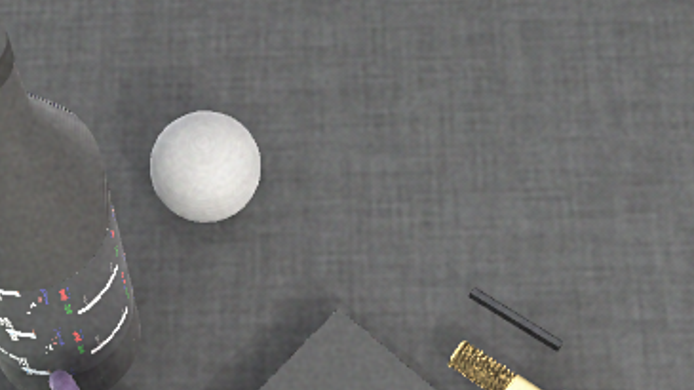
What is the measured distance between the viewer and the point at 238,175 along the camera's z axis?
36.92 inches

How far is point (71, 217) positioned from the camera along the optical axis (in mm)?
766

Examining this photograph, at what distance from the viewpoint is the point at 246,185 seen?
3.096 feet

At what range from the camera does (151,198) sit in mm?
982
